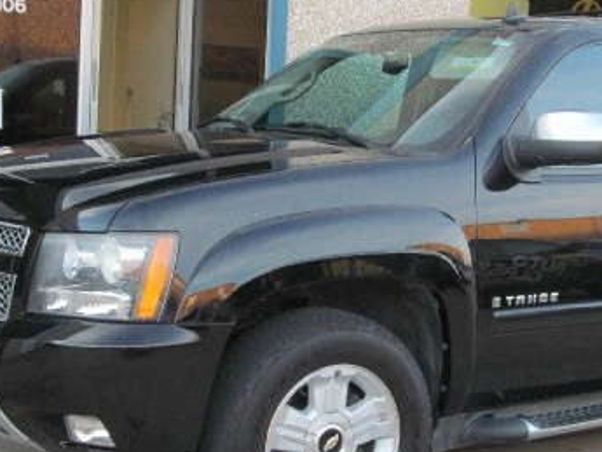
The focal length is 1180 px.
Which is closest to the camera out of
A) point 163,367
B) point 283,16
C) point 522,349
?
point 163,367

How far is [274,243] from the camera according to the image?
3803 mm

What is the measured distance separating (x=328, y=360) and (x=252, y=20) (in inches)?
176

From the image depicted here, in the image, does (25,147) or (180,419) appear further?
(25,147)

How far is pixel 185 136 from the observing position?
4.86m

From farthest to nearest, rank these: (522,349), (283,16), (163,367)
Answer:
(283,16) → (522,349) → (163,367)

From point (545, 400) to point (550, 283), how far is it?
0.52 meters

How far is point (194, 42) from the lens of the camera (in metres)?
8.53

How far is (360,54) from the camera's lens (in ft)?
17.3

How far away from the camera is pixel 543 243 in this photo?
4.42 metres

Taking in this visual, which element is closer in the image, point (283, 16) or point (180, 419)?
point (180, 419)

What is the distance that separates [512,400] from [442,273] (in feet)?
2.39

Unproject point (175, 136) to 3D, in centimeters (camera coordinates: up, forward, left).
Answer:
(37, 488, 52)

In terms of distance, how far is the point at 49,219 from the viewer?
3777 millimetres

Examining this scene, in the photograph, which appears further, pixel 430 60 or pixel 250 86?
pixel 250 86

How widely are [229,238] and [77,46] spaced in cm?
467

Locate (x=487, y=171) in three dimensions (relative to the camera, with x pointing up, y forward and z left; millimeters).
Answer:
(197, 4315, -682)

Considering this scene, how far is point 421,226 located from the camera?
4087mm

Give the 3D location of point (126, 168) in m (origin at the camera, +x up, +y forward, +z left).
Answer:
(0.20, 4.08, 0.60)

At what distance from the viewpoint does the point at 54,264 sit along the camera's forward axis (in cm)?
374

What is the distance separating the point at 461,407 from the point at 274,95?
1748mm

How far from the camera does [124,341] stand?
11.9ft

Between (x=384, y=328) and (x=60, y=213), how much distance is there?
46.7 inches
